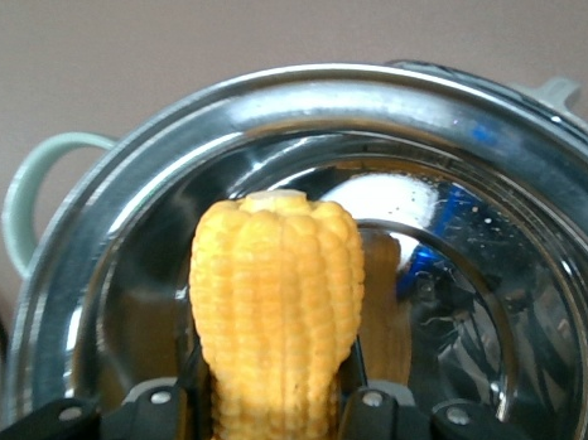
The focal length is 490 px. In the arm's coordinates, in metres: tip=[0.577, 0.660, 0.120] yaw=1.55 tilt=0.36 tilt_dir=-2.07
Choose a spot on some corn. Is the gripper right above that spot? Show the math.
Corn: at (276, 296)
Spot straight below the gripper: (282, 361)
Gap right in the picture ≈ 0.014 m
Gap up in the picture ≈ 0.029 m
Picture right, in the arm's axes = (cos(yaw), sin(yaw)) = (cos(1.55), sin(1.55)) = (0.021, 1.000)
Picture up, in the arm's axes = (-sin(yaw), cos(yaw)) = (-1.000, 0.021)
Move = gap right × picture right + gap up × picture up = 0.014 × (0.021, 1.000) + 0.029 × (-1.000, 0.021) = (-0.029, 0.015) m
New position = tip + move = (0.577, 0.660) + (-0.029, 0.015) = (0.548, 0.675) m
Distance to move = √((-0.029)² + 0.015²) = 0.033 m
Lined up (within 0.02 m)? 0.033 ≥ 0.02, so no
